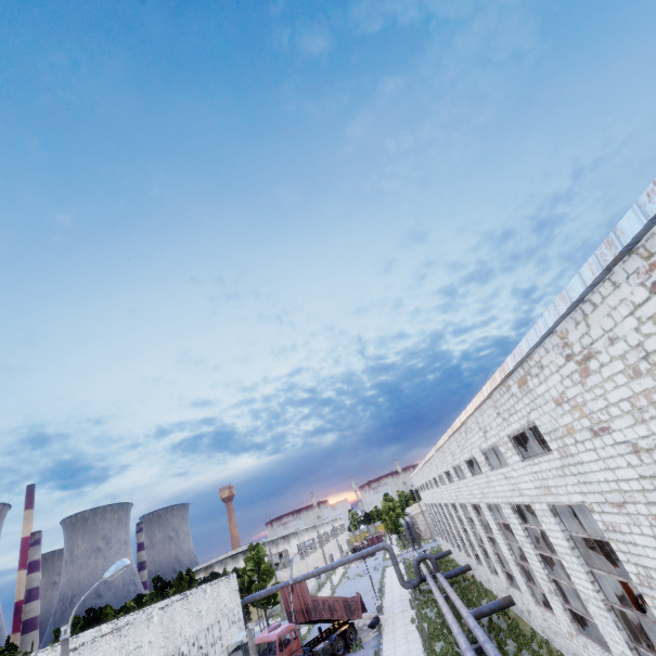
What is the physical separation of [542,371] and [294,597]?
2937cm

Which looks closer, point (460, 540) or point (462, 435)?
point (462, 435)

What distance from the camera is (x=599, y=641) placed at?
1429cm

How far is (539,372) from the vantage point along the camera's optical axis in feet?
32.1

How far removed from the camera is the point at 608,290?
6.49 meters

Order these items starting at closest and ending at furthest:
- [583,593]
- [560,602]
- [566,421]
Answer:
[566,421] < [583,593] < [560,602]

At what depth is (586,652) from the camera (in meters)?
13.8

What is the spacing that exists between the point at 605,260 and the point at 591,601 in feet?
41.9

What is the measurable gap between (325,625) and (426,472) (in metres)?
19.7

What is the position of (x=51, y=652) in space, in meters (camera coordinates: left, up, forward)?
(27.20, -32.03, 34.82)

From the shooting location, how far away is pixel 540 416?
1063 centimetres

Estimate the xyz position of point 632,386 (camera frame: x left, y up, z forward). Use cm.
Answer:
(-607, -118, 676)

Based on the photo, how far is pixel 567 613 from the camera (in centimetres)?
1439

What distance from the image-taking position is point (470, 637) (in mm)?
22094

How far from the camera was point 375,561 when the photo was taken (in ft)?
226

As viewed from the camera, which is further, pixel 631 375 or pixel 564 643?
pixel 564 643

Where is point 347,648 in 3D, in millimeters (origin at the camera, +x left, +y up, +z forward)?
(-1598, -25472, 27450)

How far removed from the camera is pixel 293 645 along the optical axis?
2496cm

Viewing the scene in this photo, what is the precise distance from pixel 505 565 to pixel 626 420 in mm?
21782

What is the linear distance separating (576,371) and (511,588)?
70.3 ft

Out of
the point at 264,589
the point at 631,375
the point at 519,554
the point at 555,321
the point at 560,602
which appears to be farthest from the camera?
the point at 264,589

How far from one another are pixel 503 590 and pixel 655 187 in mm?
28872

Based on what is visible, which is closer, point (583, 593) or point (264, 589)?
point (583, 593)
